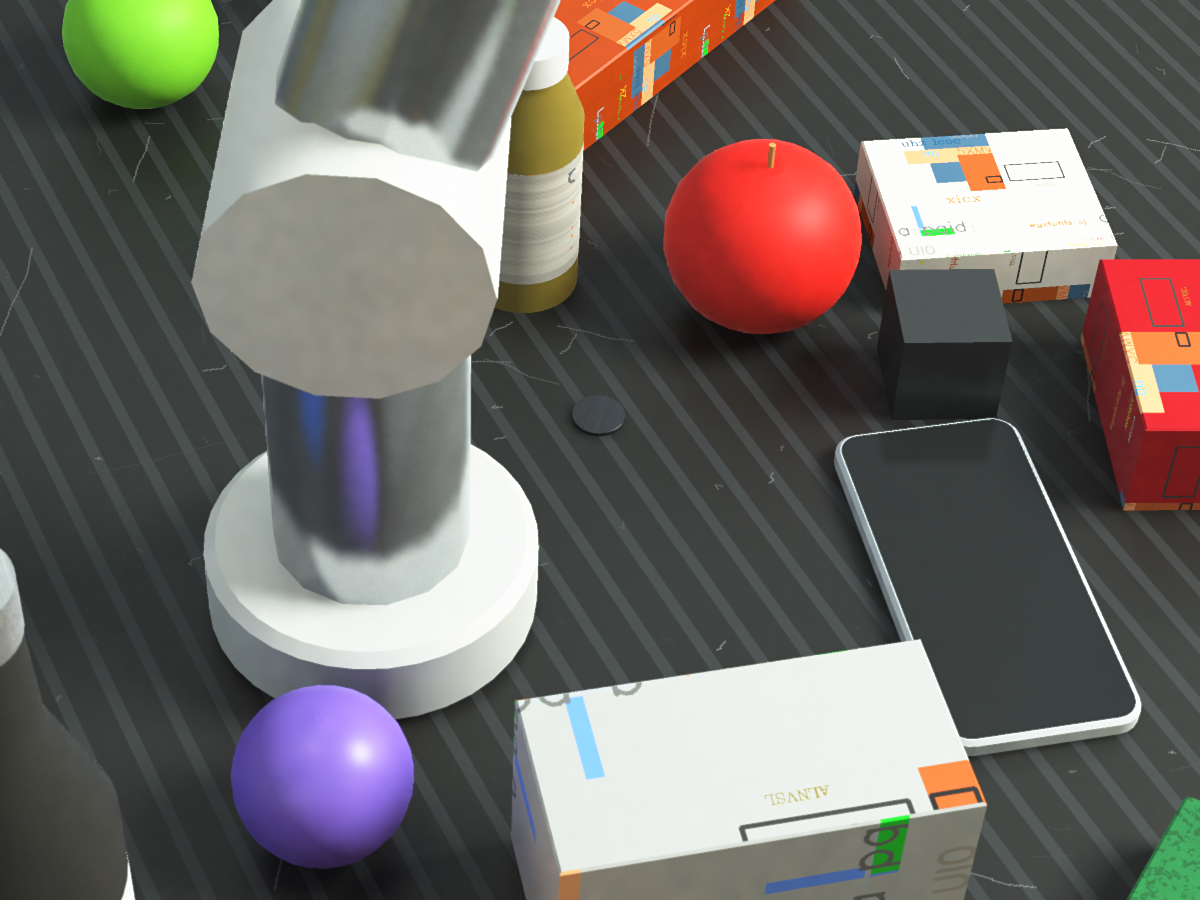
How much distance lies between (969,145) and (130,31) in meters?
0.34

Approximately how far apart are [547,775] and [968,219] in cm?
34.9

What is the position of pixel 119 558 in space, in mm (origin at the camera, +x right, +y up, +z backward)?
(-168, -38, -899)

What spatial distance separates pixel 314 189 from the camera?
2.289 ft

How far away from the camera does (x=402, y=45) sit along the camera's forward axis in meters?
0.68

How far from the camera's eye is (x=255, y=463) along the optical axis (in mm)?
885

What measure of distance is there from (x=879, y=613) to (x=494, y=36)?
299 mm

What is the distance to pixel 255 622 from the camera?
837 millimetres

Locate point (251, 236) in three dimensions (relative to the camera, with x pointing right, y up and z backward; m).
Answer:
(-0.096, 0.059, -0.710)

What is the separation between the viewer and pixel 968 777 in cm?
75.8

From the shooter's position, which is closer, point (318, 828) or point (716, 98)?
point (318, 828)

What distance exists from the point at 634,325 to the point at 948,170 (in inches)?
5.64

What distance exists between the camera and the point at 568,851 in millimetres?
734

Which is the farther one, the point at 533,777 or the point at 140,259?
the point at 140,259

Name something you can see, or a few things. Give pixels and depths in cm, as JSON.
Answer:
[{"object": "block", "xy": [943, 344], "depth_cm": 93.5}]

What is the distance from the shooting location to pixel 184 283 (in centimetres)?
99.9

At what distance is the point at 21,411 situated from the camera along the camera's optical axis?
947 mm

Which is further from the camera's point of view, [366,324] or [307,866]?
[307,866]
